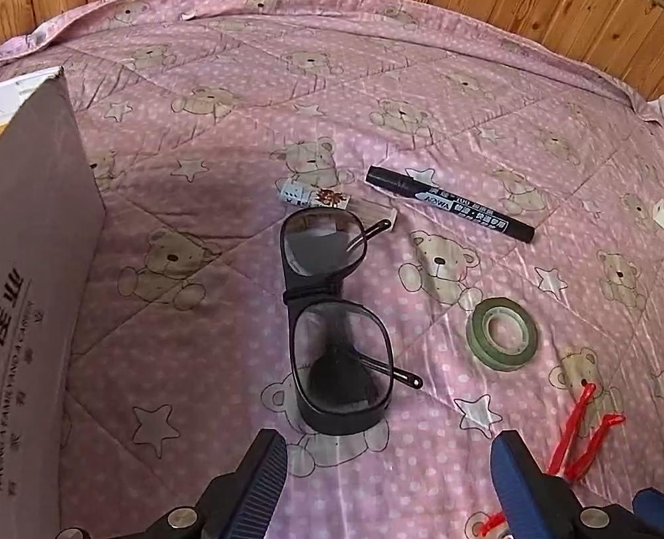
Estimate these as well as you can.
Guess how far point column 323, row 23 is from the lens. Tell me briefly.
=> Along the camera's viewing axis, point column 323, row 23 is 44.8 centimetres out.
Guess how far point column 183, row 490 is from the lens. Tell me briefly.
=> Along the camera's viewing axis, point column 183, row 490 is 16.8 centimetres out.
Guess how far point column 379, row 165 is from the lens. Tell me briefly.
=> Along the camera's viewing axis, point column 379, row 165 is 30.9 centimetres out.
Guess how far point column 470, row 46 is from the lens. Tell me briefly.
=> Along the camera's viewing axis, point column 470, row 46 is 46.7 centimetres out.
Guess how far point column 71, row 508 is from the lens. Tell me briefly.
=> Along the camera's viewing axis, point column 71, row 508 is 15.2 centimetres out.
